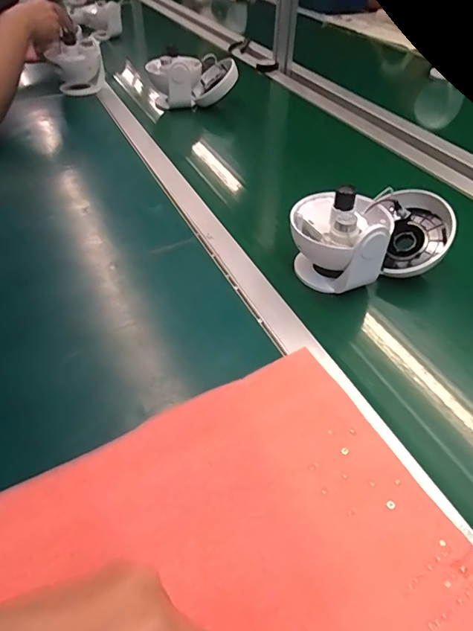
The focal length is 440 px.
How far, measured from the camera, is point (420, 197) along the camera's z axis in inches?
22.21

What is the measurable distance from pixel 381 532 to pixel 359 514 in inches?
0.75

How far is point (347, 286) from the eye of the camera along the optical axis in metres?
0.517

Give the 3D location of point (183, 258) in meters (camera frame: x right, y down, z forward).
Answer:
(-0.070, -0.075, 0.578)

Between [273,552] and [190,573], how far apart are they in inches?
2.40

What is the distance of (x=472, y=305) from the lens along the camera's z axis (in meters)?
0.662

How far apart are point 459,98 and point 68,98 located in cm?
99.6

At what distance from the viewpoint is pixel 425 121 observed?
1229mm

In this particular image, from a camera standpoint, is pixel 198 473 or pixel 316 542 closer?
pixel 316 542

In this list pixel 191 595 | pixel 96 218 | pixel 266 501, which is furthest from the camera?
pixel 96 218

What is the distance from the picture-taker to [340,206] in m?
0.503

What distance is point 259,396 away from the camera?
412 mm

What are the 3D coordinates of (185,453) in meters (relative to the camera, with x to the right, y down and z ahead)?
(-0.043, 0.117, 0.371)

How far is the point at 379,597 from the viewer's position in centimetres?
29.8

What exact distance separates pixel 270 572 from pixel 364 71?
1801 millimetres

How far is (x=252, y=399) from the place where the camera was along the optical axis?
40.8 centimetres

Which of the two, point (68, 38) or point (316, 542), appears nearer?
point (316, 542)

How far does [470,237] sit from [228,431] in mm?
490

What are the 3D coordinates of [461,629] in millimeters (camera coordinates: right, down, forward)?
(146, 204, 286)

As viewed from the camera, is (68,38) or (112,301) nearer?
(112,301)

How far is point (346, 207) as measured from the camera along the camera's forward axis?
0.503m

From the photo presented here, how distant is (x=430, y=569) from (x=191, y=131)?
933 millimetres

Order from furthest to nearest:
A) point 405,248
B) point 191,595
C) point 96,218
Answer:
point 96,218, point 405,248, point 191,595
